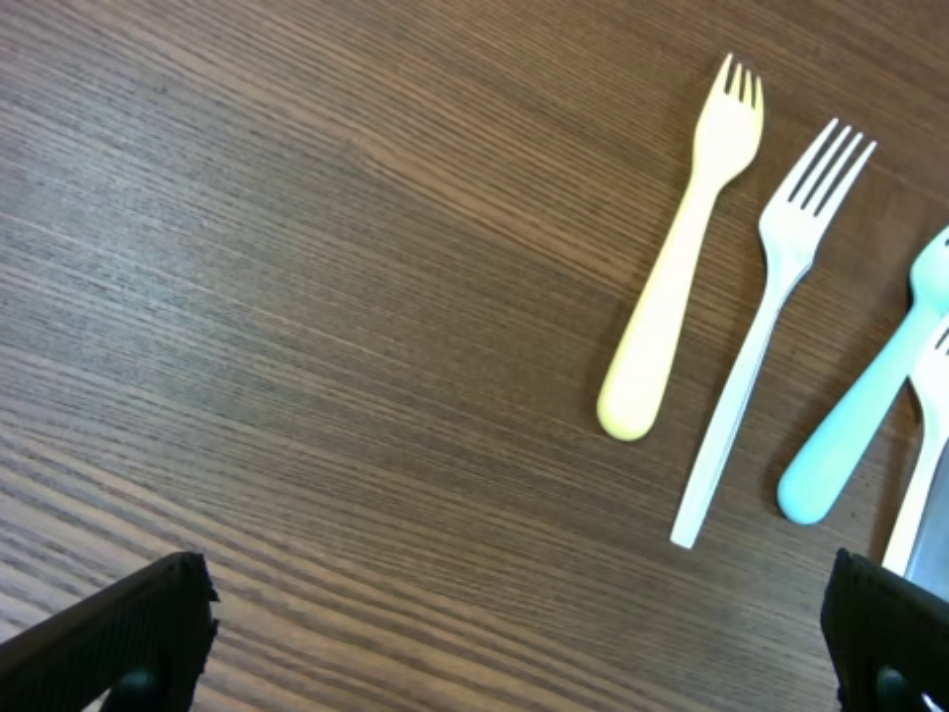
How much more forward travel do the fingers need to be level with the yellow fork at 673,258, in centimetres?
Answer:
15.9 centimetres
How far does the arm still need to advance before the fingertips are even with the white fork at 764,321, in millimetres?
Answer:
156 millimetres
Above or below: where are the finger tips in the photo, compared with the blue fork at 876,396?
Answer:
below
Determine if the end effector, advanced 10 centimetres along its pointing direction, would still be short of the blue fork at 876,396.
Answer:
yes
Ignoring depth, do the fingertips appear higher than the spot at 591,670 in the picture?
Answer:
yes
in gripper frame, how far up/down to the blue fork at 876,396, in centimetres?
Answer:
down 5.1 centimetres
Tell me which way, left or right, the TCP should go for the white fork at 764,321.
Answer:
right
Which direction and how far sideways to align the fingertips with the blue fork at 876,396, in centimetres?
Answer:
right 13.9 centimetres
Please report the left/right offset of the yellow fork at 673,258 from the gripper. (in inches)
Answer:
right 2.2 inches
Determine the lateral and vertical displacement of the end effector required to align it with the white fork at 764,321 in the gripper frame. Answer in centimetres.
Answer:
right 9.3 centimetres and down 2.4 centimetres
